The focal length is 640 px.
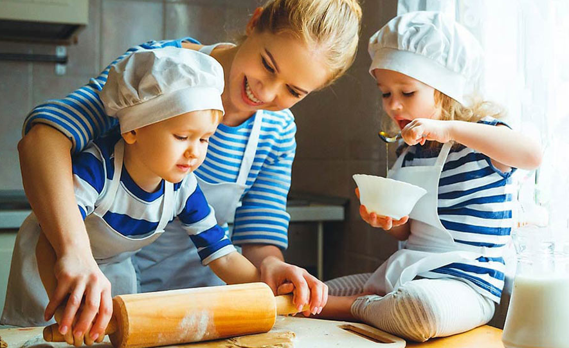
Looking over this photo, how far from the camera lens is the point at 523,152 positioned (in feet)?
3.77

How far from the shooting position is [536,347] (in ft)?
2.97

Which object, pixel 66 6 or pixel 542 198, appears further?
pixel 66 6

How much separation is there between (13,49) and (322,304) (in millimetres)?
1749

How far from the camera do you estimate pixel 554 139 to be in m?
1.28

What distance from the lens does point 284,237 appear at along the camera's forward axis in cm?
141

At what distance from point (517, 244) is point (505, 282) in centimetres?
41

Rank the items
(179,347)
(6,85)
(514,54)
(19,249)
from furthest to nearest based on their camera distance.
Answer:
1. (6,85)
2. (514,54)
3. (19,249)
4. (179,347)

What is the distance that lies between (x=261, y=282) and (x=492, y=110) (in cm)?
62

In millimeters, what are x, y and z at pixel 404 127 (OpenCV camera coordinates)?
(226, -88, 1207)

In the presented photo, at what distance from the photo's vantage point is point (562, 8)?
1267mm

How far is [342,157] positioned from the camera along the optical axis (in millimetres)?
2141

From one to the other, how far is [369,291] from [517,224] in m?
0.33

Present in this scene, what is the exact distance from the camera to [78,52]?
2.40 metres

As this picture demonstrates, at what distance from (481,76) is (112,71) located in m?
0.74

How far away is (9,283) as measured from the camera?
1.19 m

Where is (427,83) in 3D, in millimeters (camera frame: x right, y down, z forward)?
(277, -176, 1248)

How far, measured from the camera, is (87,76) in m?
2.41

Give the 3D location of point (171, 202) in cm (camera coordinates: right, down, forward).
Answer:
(-20, 5, 116)

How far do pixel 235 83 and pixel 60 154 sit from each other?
1.17 feet

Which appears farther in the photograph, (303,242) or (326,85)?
(303,242)

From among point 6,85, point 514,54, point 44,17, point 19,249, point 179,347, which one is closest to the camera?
point 179,347

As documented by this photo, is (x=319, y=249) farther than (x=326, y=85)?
Yes
